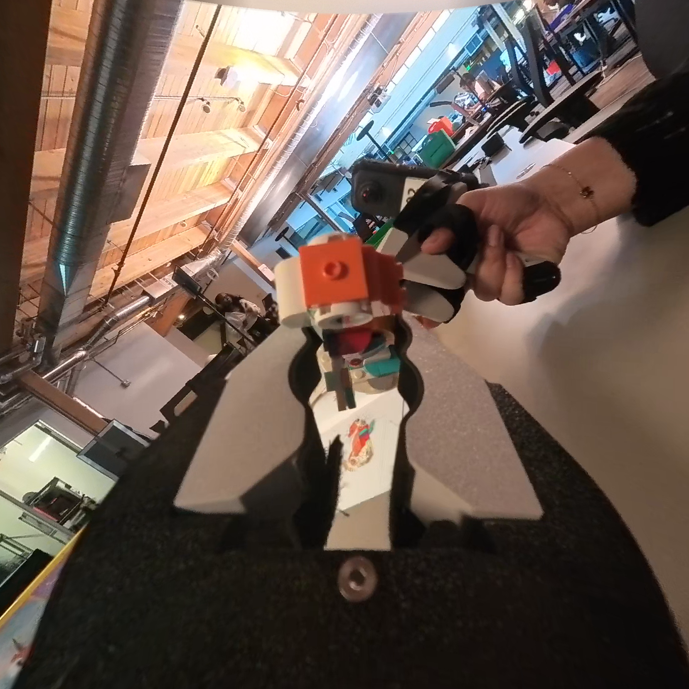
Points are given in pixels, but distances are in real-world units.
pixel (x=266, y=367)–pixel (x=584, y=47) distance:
5916 mm.
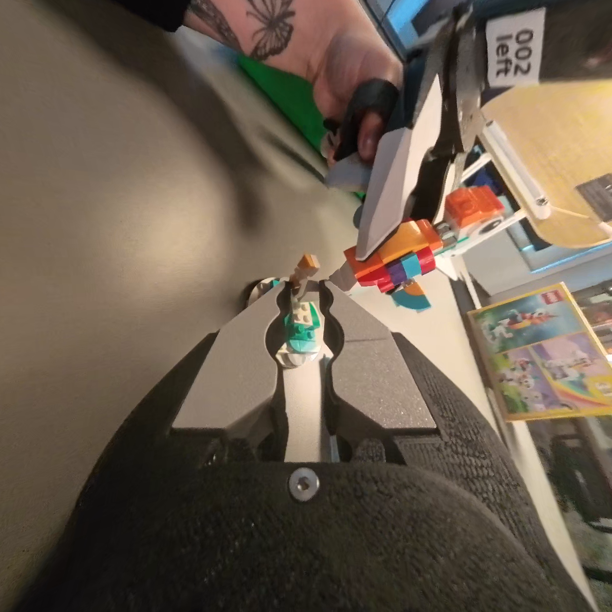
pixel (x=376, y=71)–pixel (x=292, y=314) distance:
156 mm.
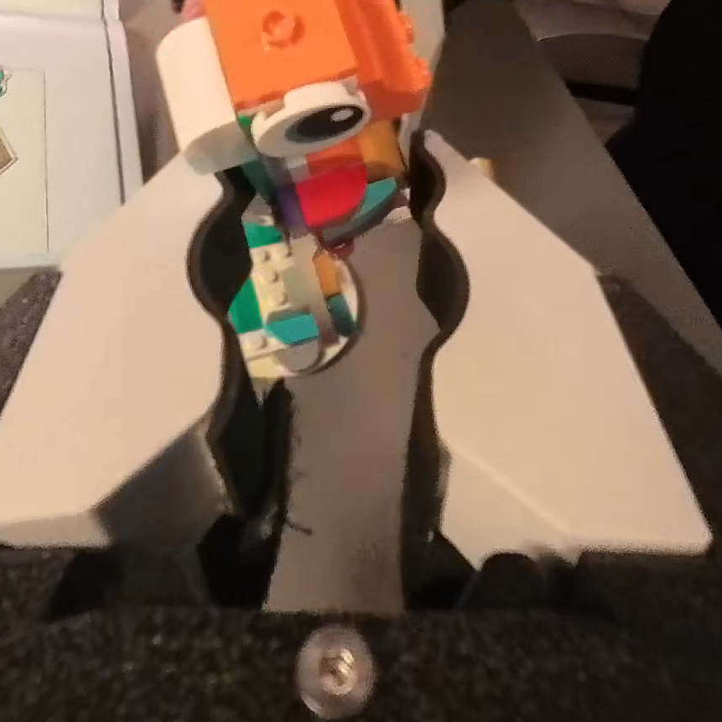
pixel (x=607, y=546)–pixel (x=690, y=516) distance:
9 mm.
